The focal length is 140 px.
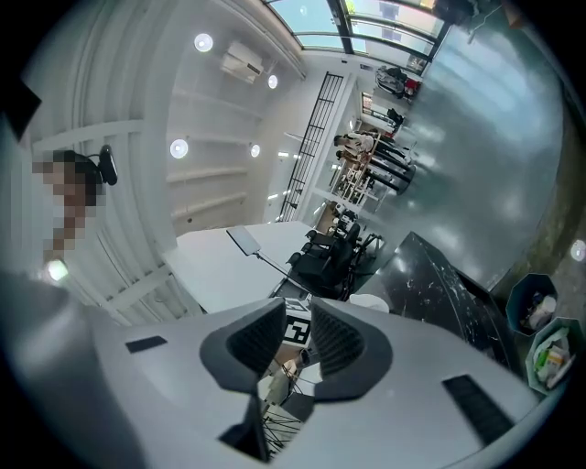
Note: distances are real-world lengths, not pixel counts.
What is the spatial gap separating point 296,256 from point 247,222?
22.957 ft

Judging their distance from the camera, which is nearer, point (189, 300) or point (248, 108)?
point (189, 300)

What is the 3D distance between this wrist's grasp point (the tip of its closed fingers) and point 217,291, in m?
1.735

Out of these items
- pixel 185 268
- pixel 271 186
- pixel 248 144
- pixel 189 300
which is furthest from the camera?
pixel 271 186

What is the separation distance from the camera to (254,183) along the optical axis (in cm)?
760.8

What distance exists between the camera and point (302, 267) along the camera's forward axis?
2.061 m

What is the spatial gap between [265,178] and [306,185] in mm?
2532

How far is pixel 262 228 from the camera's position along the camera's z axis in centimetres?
385.2

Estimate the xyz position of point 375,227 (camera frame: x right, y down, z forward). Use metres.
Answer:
(1.654, -0.067, 2.576)

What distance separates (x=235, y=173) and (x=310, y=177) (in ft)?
12.895

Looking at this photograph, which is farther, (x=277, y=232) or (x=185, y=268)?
(x=277, y=232)

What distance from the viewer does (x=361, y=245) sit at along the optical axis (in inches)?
90.30

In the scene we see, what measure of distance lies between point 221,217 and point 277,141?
4.996 m

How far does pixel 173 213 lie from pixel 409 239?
697.5 centimetres

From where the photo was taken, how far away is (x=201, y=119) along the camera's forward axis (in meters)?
3.629

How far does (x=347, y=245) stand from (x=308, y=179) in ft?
16.279

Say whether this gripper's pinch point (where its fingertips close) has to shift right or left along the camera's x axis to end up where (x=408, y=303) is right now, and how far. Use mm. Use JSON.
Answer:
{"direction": "right", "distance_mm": 259}

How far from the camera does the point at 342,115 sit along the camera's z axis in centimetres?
457.8

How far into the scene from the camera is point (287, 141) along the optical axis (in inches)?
243.04

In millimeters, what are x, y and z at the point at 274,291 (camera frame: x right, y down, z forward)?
(-261, 780, 1674)

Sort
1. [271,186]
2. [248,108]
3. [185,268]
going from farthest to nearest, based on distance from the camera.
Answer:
[271,186] → [248,108] → [185,268]

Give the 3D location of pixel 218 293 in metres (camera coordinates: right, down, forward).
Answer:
(-0.890, 0.732, 1.414)

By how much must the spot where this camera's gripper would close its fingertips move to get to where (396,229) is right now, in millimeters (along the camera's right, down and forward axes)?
(1406, -73, 1533)

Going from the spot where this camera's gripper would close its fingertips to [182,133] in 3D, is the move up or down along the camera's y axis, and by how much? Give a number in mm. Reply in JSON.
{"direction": "up", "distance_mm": 3437}

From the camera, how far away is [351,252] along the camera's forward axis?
1762mm

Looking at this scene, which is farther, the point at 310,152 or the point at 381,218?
the point at 310,152

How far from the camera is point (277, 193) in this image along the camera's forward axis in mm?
7719
